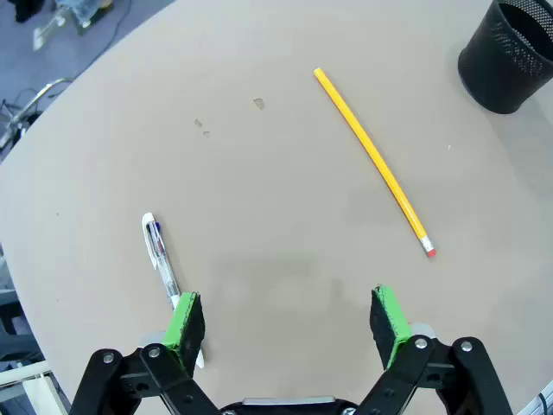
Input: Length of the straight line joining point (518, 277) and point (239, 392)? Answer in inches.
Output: roughly 10.5 inches
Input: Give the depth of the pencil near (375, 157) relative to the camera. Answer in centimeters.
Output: roughly 24.2 centimeters
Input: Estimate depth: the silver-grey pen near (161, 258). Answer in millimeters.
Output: roughly 261 millimeters
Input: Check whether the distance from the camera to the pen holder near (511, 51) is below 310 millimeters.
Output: yep
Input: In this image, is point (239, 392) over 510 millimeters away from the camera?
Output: nope
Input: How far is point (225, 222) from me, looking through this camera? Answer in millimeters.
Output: roughly 258 millimeters
